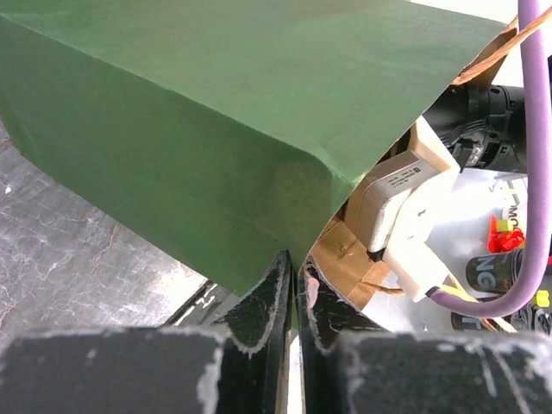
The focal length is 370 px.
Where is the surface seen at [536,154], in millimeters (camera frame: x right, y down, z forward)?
(108, -22, 147)

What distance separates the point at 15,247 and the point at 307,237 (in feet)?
0.82

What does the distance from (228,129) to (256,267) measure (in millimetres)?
64

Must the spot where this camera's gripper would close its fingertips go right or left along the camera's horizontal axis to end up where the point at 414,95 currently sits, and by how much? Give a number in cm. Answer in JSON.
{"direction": "right", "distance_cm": 4.7}

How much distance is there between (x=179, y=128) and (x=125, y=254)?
0.21 meters

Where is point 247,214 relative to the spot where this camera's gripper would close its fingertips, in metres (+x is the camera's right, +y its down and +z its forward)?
(-0.019, -0.016, 0.002)

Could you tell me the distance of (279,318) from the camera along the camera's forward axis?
0.08 metres

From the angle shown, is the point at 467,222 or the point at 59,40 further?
the point at 467,222

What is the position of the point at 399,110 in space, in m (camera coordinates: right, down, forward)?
(0.046, -0.035, 0.135)

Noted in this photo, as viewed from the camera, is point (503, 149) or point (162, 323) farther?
point (162, 323)

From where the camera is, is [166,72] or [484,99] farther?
[484,99]

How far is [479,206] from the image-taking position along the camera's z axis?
0.76 metres

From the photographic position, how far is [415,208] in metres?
0.18

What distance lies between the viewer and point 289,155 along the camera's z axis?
0.12 metres

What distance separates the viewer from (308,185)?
0.12m

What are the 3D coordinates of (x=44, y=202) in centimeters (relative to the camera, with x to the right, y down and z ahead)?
(-17.8, -0.4, 29.7)

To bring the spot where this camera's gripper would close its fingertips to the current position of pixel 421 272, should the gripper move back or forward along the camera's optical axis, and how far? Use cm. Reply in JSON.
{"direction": "forward", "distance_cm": 4.0}

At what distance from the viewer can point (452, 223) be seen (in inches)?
26.69

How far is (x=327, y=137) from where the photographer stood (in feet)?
0.40

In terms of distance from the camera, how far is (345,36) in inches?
6.72

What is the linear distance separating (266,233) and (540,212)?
11.2cm

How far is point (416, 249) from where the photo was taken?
0.19m

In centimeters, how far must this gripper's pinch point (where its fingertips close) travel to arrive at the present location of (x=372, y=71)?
8.2

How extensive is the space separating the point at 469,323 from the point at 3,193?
2.077 feet

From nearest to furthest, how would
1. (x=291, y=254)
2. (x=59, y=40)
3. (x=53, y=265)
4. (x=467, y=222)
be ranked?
1. (x=291, y=254)
2. (x=59, y=40)
3. (x=53, y=265)
4. (x=467, y=222)

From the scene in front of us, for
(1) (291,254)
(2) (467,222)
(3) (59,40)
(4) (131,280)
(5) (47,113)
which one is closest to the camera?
(1) (291,254)

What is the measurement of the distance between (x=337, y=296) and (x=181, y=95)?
0.304ft
